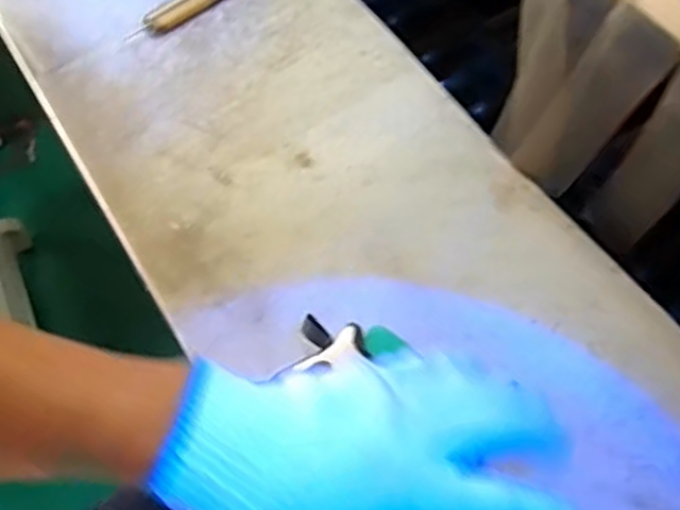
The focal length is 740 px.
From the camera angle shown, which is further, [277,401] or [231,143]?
[231,143]

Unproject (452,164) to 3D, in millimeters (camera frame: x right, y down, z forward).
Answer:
(90, -74, 602)

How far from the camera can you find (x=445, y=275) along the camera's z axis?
0.56 m

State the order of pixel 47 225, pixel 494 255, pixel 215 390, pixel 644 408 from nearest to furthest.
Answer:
pixel 215 390 < pixel 644 408 < pixel 494 255 < pixel 47 225

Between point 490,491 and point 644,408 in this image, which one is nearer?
point 490,491

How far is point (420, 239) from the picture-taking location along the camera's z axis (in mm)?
568

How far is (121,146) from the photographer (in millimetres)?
620

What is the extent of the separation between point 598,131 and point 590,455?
0.22 meters

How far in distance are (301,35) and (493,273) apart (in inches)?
11.34

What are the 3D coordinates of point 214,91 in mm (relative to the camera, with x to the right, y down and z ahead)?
(-111, -144, 644)

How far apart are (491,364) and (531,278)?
0.07 metres

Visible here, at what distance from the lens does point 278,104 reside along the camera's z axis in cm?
63.7

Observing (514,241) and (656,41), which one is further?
(514,241)

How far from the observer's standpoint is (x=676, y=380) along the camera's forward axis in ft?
1.69

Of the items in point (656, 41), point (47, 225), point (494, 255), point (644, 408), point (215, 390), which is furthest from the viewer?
point (47, 225)

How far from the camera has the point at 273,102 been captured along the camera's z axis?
63.9 centimetres

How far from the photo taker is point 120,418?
337mm

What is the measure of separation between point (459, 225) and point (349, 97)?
0.520 feet

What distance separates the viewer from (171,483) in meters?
0.32

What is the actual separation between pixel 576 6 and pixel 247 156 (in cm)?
27.9

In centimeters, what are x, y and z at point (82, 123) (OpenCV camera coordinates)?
(-22.3, -11.3, 62.8)

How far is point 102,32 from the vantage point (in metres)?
0.68

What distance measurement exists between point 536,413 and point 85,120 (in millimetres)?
444
